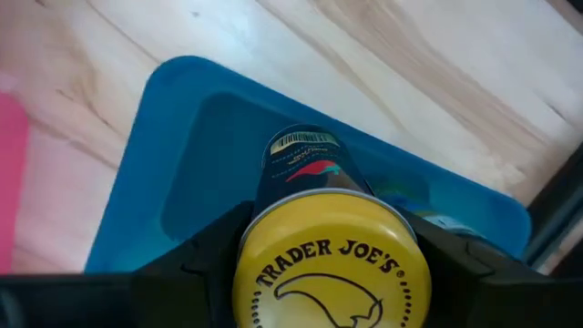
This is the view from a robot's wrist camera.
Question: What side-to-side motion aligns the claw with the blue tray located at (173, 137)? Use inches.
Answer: Maybe 3.3 in to the left.

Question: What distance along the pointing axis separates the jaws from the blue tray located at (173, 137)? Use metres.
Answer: Around 0.084 m forward.

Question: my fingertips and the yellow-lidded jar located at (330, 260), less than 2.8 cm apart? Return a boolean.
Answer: False

